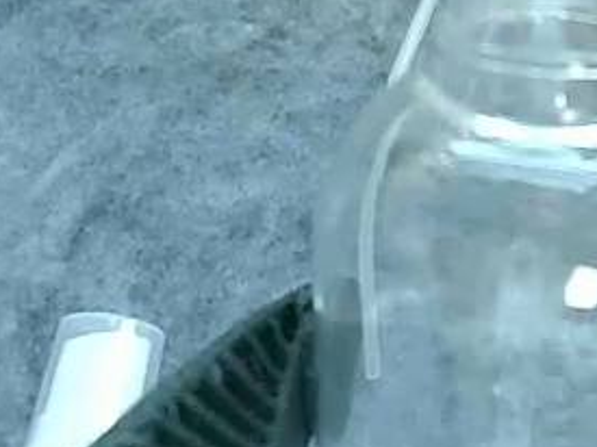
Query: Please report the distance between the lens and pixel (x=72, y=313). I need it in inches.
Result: 7.3 in
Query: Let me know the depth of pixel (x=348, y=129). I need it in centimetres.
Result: 19.2 cm
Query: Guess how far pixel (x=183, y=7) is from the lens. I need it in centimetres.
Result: 20.6 cm
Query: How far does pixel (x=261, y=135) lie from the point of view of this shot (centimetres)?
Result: 19.3 cm
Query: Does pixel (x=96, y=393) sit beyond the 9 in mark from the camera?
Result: no
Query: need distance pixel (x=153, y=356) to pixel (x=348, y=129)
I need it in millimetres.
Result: 55 mm
